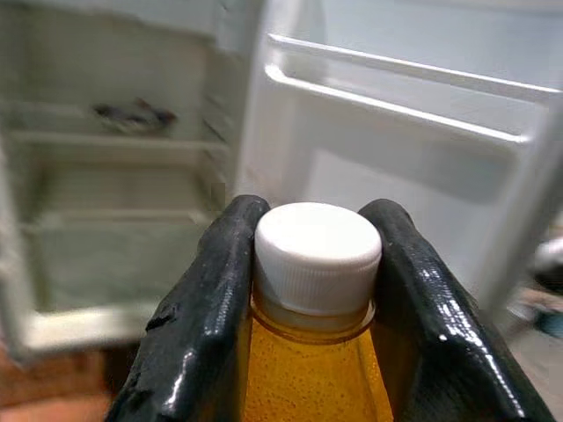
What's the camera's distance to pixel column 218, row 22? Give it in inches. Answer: 24.8 inches.
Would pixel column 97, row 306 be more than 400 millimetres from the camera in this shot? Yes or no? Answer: Yes.
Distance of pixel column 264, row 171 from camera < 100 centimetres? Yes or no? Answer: Yes.
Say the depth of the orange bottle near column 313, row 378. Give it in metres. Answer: 0.079 metres.
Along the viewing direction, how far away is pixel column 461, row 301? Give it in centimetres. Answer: 6.1 centimetres.
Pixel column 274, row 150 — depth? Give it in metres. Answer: 0.566 metres.
